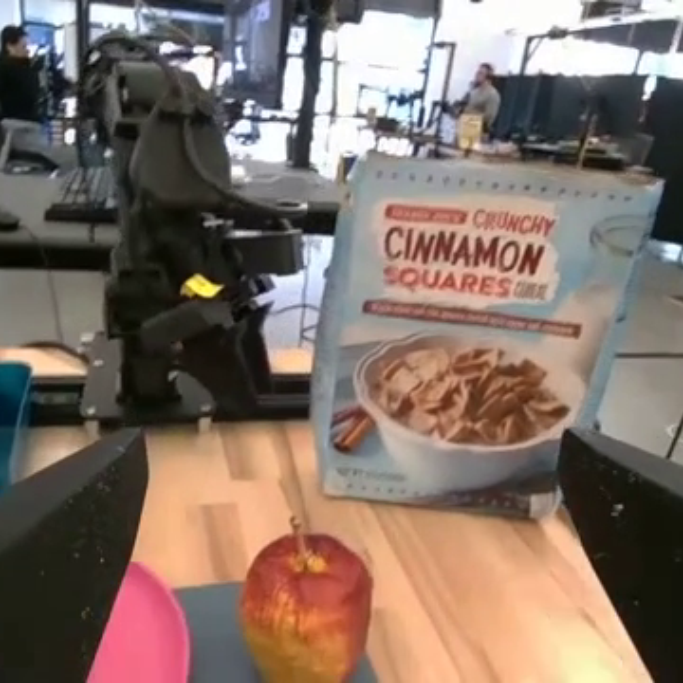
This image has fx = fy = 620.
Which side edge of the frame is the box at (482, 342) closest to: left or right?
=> right
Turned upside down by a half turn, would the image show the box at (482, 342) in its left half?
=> yes
